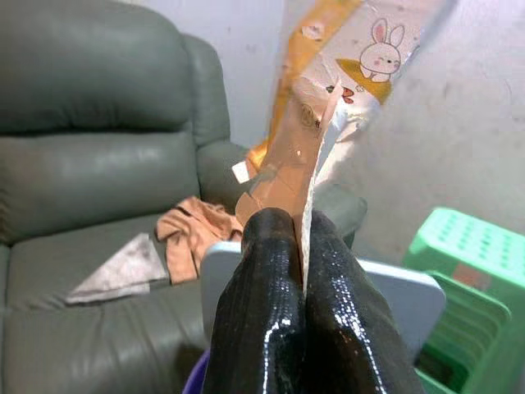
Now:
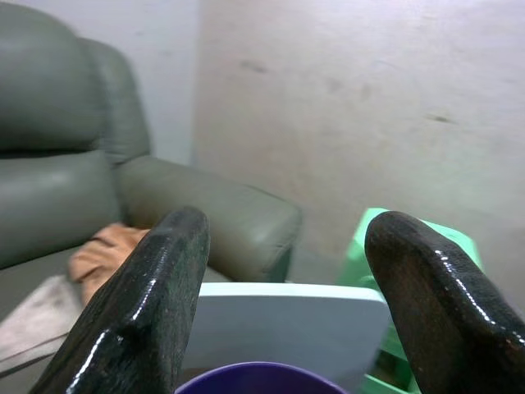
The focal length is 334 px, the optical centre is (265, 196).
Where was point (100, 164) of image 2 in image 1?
[186, 144]
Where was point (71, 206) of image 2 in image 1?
[160, 178]
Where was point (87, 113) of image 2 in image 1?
[180, 99]
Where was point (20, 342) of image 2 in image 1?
[118, 280]
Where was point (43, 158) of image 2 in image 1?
[142, 135]
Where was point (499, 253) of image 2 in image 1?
out of view
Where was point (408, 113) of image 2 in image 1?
[492, 113]
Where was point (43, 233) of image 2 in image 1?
[136, 198]
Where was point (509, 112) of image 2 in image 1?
out of view
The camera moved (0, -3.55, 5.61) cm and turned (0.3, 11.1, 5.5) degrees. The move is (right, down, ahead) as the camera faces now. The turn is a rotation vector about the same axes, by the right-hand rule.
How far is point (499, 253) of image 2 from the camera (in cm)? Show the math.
Match in image 1: out of view, so can't triangulate
Depth ≈ 86.1 cm
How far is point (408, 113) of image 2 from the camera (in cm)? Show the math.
Match in image 1: (492, 113)
Lens distortion: small
With the camera's turn undone = (492, 113) rotated by (-0.3, -11.1, -5.5) degrees = (400, 107)
Disparity in x = 400 - 408 = -8 px, too small to triangulate
Depth ≈ 91.8 cm
